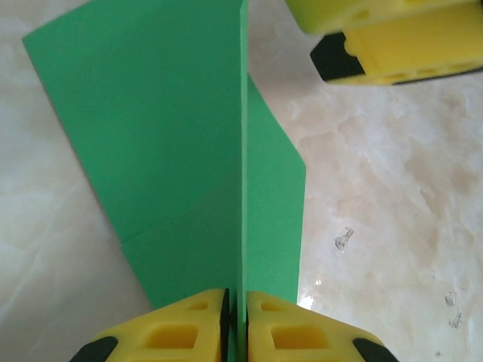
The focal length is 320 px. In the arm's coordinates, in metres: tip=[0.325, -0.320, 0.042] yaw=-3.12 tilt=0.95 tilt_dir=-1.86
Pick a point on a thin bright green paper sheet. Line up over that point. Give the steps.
Thin bright green paper sheet: pixel (194, 170)
Spot straight below the gripper: (235, 305)
Gap right in the image ≈ -0.009 m
Gap up in the image ≈ 0.055 m
Image right, in the arm's axes = (cos(yaw), sin(yaw)) = (cos(-3.12), sin(-3.12)) = (-1.000, -0.022)
Image up, in the arm's axes = (-sin(yaw), cos(yaw)) = (0.022, -1.000)
Move = gap right · image right + gap up · image up = -0.009 · (-1.000, -0.022) + 0.055 · (0.022, -1.000) = (0.010, -0.055) m
Target = tip + move = (0.325, -0.320) + (0.010, -0.055) = (0.335, -0.375) m
Length of the move = √(0.010² + (-0.055)²) = 0.056 m
Lined up before moving (within 0.02 m)? 0.056 ≥ 0.02, so no
